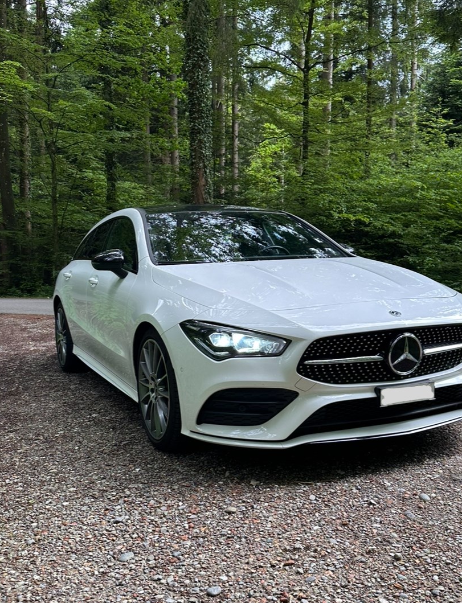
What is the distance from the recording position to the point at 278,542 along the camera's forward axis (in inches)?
94.7

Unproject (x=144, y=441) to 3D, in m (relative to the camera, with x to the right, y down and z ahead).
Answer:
(-0.56, 0.90, 3.65)

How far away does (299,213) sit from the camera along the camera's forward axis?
42.1ft

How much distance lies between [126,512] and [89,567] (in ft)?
1.46

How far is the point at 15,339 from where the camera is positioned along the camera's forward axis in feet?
25.0

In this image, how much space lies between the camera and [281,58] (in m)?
13.9

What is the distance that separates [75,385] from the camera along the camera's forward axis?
5151 mm

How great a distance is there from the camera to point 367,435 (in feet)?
9.60

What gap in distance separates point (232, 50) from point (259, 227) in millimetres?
9051

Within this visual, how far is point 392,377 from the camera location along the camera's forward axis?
3006 millimetres

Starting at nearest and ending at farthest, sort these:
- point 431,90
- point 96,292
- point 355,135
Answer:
point 96,292 → point 355,135 → point 431,90

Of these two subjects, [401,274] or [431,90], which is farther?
[431,90]

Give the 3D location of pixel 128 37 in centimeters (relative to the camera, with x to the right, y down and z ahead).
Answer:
(-255, -656, 1390)

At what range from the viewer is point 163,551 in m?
2.37

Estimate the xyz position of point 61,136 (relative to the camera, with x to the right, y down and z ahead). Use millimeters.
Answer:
(-4498, -4399, 14943)

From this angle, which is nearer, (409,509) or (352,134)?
(409,509)

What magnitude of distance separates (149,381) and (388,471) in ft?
4.92

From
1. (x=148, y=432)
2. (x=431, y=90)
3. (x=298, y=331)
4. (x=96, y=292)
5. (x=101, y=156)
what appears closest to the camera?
(x=298, y=331)

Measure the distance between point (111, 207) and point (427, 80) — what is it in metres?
17.7

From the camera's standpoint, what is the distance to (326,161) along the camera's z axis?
1324 cm

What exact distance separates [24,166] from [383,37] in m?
11.1

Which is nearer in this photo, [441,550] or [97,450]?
[441,550]

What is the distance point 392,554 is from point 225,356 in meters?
1.18
